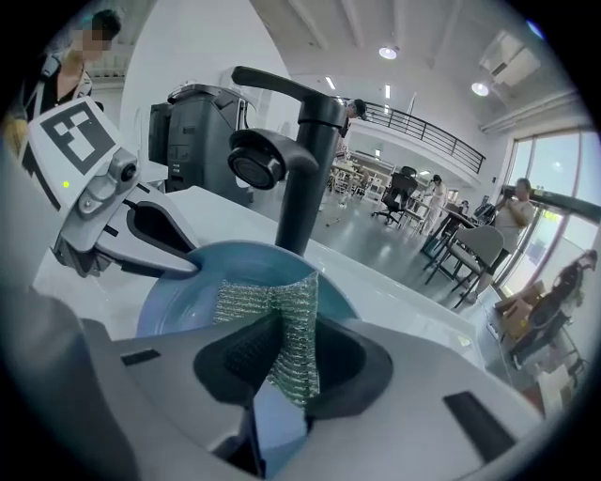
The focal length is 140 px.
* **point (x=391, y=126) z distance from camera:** 341.5 centimetres
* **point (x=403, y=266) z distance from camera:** 127.3 centimetres
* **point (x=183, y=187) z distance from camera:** 88.4 centimetres
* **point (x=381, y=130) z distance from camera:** 349.2 centimetres
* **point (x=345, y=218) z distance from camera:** 203.1 centimetres
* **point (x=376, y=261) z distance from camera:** 122.1 centimetres
